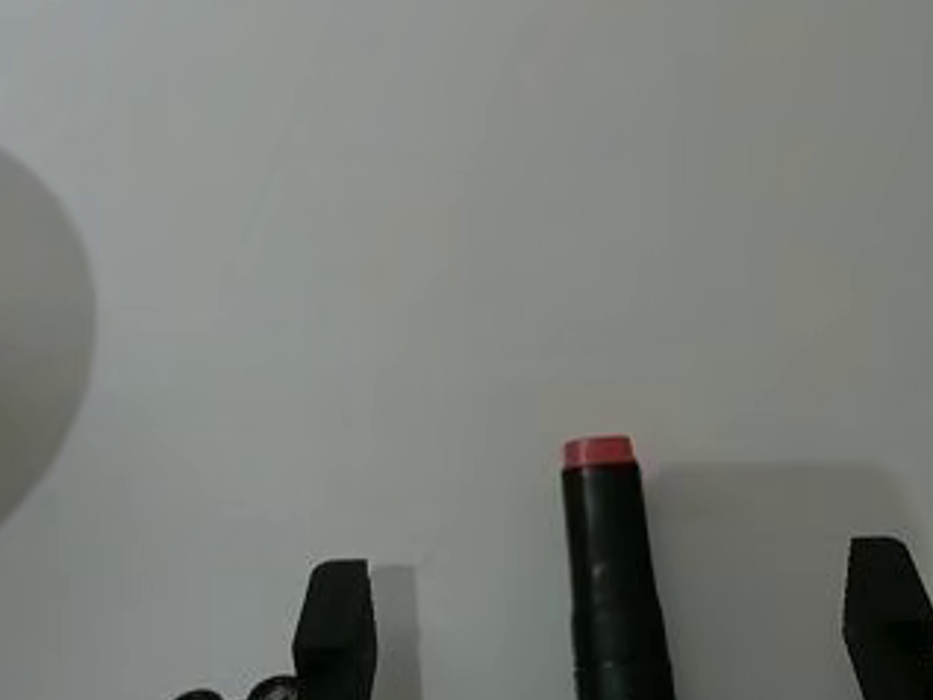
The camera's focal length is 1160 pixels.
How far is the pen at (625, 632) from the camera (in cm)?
19.1
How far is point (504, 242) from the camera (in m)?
0.231
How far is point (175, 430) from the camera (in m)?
0.212
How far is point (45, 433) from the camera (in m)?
0.210
